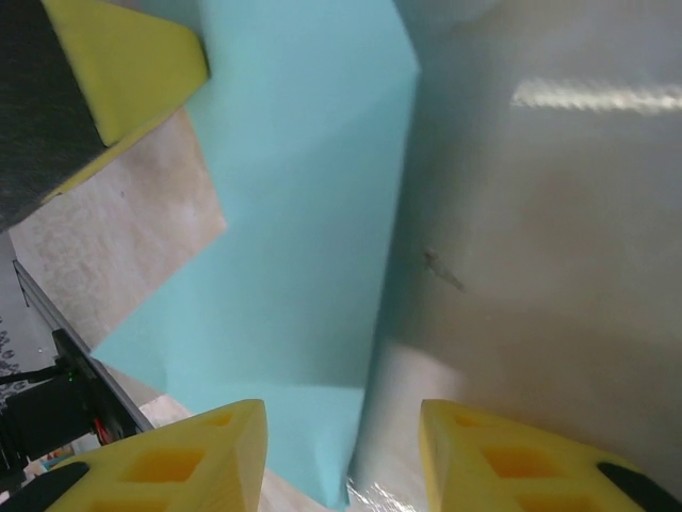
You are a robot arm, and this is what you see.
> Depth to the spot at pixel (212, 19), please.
I'd say 11.4 cm.
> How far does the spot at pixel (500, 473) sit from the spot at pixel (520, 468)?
~0.4 cm
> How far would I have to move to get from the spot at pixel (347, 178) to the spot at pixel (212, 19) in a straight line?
I'd say 6.1 cm.
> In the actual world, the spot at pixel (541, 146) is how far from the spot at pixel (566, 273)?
That's roughly 2.2 cm.
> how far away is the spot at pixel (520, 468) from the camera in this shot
Around 7.1 cm.
